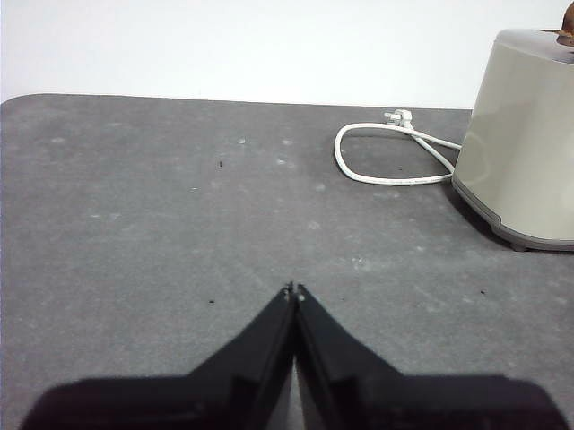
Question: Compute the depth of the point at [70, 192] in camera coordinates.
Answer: ~426mm

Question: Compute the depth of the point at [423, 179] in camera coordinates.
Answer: ~506mm

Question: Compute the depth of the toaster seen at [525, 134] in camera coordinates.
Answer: ~352mm

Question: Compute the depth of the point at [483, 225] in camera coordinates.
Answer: ~431mm

